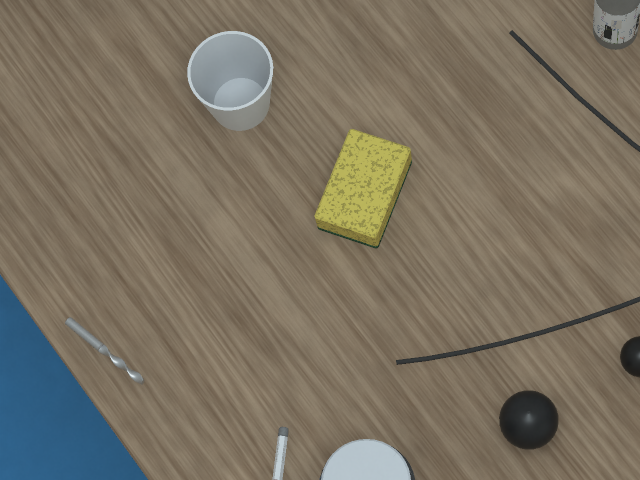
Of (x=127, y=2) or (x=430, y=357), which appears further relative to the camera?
(x=127, y=2)

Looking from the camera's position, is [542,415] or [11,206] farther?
[11,206]

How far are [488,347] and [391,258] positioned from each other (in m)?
0.135

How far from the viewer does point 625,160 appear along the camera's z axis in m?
2.264

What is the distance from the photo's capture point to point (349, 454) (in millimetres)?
2065

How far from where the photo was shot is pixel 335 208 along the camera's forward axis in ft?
7.336

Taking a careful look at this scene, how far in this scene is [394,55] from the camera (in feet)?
7.626

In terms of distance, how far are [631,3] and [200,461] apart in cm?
61.5

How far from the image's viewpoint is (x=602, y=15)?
88.27 inches

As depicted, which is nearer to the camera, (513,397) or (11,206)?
(513,397)

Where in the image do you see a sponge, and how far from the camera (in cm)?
(363, 188), 224.0 cm

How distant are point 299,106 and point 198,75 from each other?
0.114 m

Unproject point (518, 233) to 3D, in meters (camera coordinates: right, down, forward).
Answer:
(0.198, -0.006, 2.248)

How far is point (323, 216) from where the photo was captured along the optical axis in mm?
2234

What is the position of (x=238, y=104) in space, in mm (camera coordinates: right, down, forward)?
(-84, -139, 2317)

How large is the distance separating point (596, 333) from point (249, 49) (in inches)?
17.66

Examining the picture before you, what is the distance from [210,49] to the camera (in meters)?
2.267

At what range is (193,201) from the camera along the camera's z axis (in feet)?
7.514
